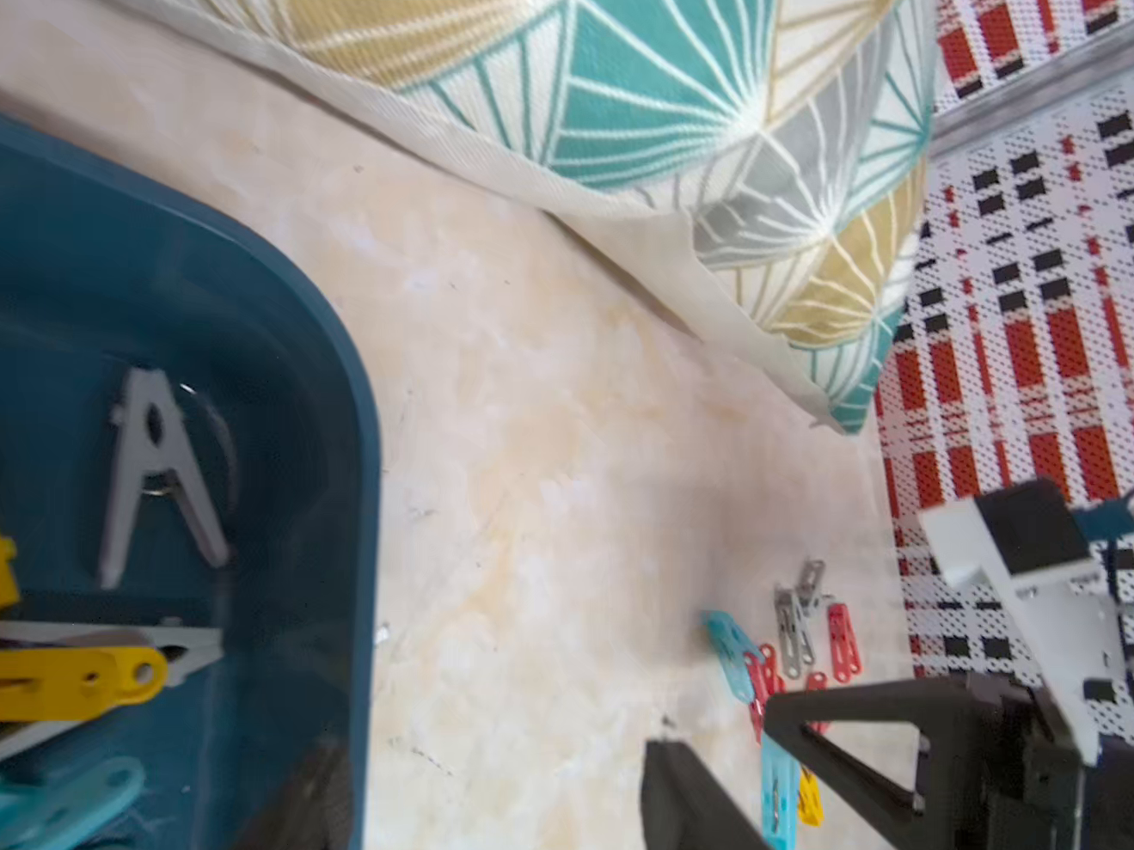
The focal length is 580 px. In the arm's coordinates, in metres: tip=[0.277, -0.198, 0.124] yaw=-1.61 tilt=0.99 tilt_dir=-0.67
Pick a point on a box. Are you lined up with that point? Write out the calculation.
Box: at (232, 294)
Spot straight below the gripper: (329, 727)
Gap right in the image ≈ -0.033 m
Gap up in the image ≈ 0.096 m
Image right, in the arm's axes = (cos(yaw), sin(yaw)) = (cos(-1.61), sin(-1.61)) = (-0.039, -0.999)
Image up, in the arm's axes = (-sin(yaw), cos(yaw)) = (0.999, -0.039)
Move = gap right × image right + gap up × image up = -0.033 × (-0.039, -0.999) + 0.096 × (0.999, -0.039) = (0.097, 0.029) m
Target = tip + move = (0.277, -0.198) + (0.097, 0.029) = (0.374, -0.169) m
Length of the move = √(0.097² + 0.029²) = 0.101 m
Lined up (within 0.02 m)? 0.101 ≥ 0.02, so no
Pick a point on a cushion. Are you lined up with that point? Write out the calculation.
Cushion: at (644, 70)
Spot straight below the gripper: (329, 727)
Gap right in the image ≈ 0.050 m
Gap up in the image ≈ 0.163 m
Image right, in the arm's axes = (cos(yaw), sin(yaw)) = (cos(-1.61), sin(-1.61)) = (-0.039, -0.999)
Image up, in the arm's axes = (-sin(yaw), cos(yaw)) = (0.999, -0.039)
Move = gap right × image right + gap up × image up = 0.050 × (-0.039, -0.999) + 0.163 × (0.999, -0.039) = (0.161, -0.056) m
Target = tip + move = (0.277, -0.198) + (0.161, -0.056) = (0.438, -0.254) m
Length of the move = √(0.161² + (-0.056)²) = 0.170 m
Lined up (within 0.02 m)? 0.170 ≥ 0.02, so no
